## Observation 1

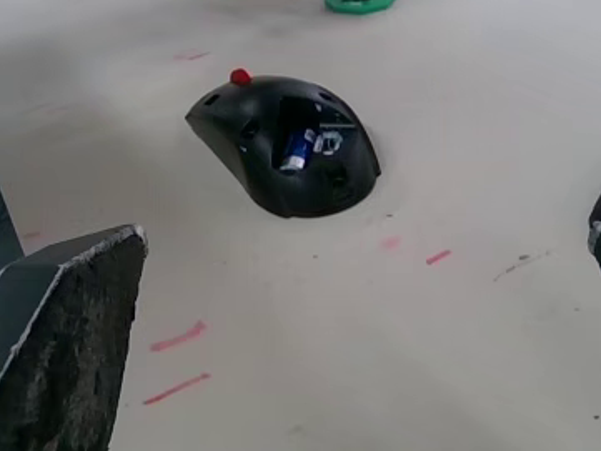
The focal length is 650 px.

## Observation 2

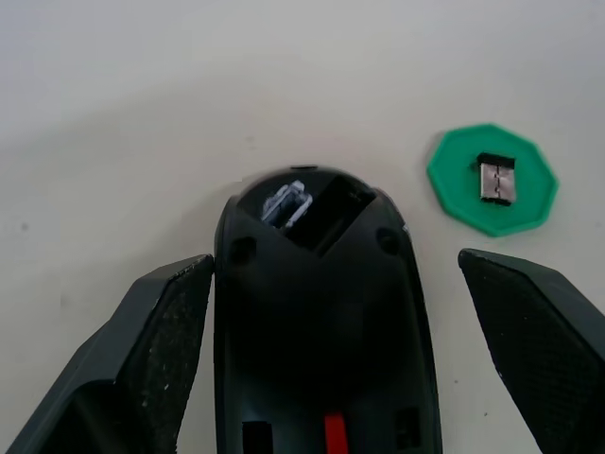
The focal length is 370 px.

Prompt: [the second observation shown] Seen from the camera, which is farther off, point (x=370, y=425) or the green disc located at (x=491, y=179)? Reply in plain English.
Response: Farther: the green disc located at (x=491, y=179)

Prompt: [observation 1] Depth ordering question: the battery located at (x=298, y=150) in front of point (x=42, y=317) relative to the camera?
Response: No.

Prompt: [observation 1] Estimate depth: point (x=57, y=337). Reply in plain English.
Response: Close to 2.7 in.

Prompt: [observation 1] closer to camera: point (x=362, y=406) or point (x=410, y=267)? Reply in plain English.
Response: It looks like point (x=362, y=406) is nearer.

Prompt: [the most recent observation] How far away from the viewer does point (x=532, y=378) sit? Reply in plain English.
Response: Around 2.8 in.

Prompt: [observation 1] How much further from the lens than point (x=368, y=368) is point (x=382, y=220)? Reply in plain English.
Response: by 2.2 in

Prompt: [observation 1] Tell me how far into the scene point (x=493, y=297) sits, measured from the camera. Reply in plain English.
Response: The depth is 9.0 in.

